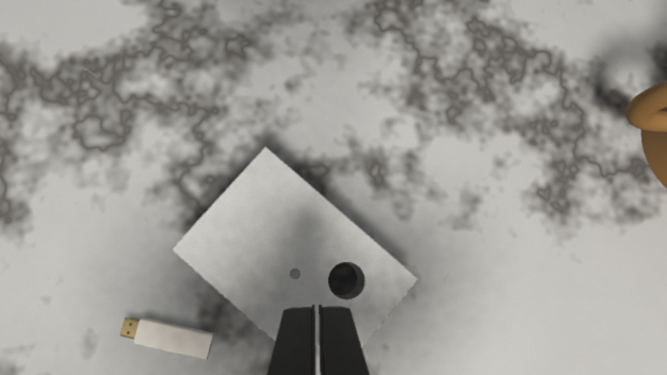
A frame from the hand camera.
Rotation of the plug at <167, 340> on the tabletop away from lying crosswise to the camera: 13°
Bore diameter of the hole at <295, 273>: 0.4 cm
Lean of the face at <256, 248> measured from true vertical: 90°
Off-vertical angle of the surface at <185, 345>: 90°
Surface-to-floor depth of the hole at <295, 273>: 0.4 cm
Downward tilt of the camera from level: 80°
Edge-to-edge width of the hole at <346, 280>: 1.5 cm
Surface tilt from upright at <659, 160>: 2°
